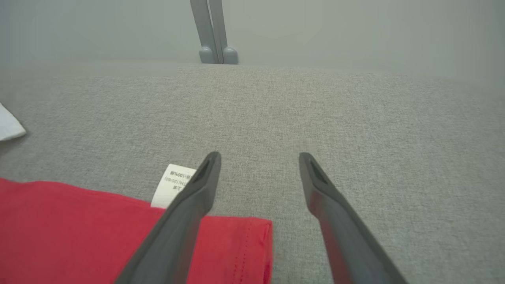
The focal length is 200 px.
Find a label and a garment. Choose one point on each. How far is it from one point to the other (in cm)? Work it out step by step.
Label: at (178, 174), depth ≈ 13.9 cm
Garment: at (74, 229), depth ≈ 13.2 cm
Offset across the image ≈ 8.2 cm
Depth offset = 13.9 − 13.2 = 0.7 cm
Total distance = √(offset across the image² + depth offset²) = √(8.2² + 0.7²) = 8.2 cm
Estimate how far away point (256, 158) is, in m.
0.170
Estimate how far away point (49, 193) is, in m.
0.147
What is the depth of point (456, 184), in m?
0.156
